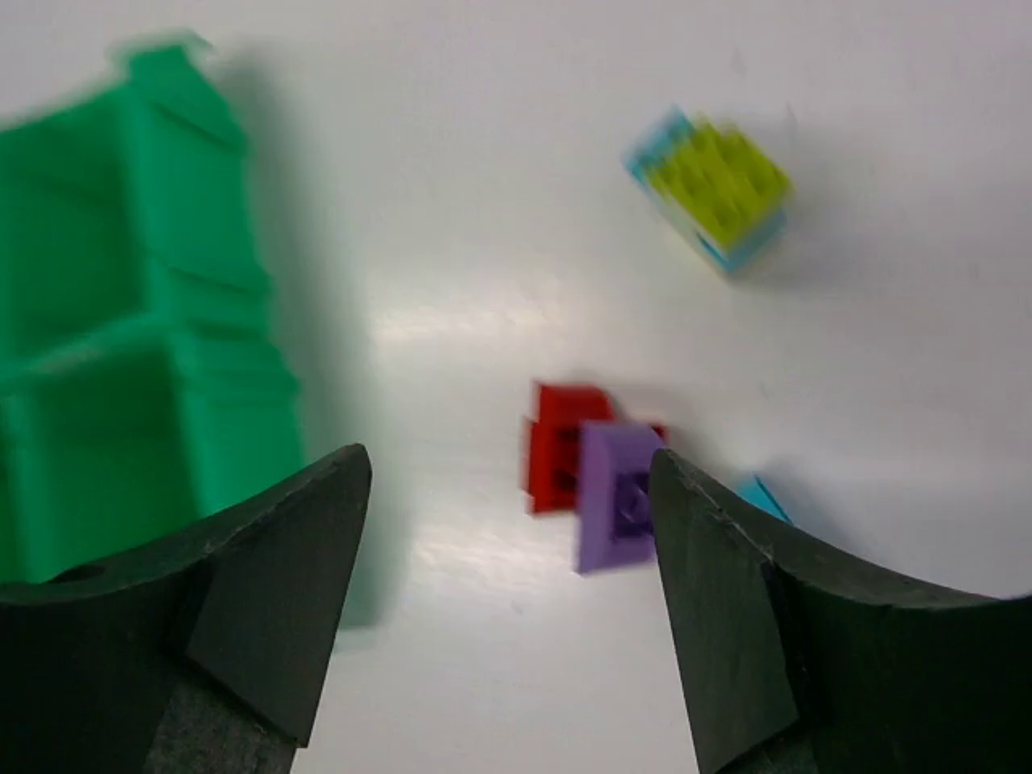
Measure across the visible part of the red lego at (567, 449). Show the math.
Actual span ≈ 6.0 cm
Opposite edges: (557, 509), (580, 384)
Span in pixels = √((580 − 557)² + (509 − 384)²) = 127 px
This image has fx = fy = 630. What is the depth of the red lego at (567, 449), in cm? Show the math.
Depth = focal length × actual span ÷ span in pixels = 630 × 6.0 ÷ 127 = 29.8 cm
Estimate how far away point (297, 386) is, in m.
0.360
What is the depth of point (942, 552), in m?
0.265
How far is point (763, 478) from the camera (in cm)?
28.7
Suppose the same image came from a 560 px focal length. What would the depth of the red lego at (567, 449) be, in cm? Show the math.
Depth = focal length × actual span ÷ span in pixels = 560 × 6.0 ÷ 127 = 26.5 cm
